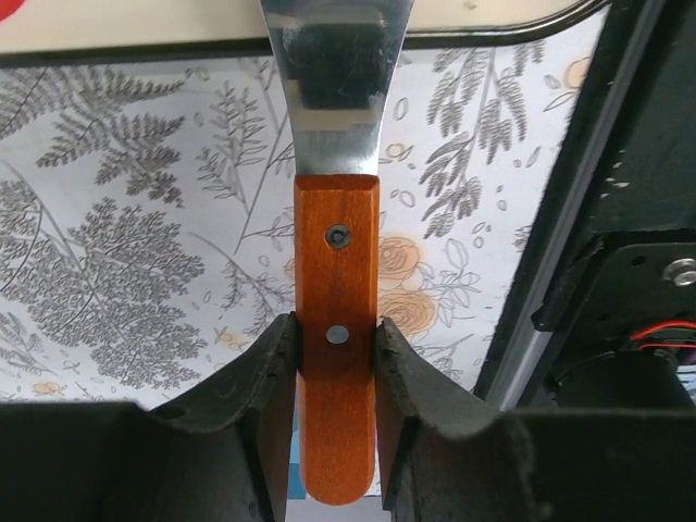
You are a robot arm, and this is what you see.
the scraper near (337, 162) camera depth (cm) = 12.6
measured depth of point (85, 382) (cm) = 27.8
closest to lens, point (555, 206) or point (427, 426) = point (427, 426)
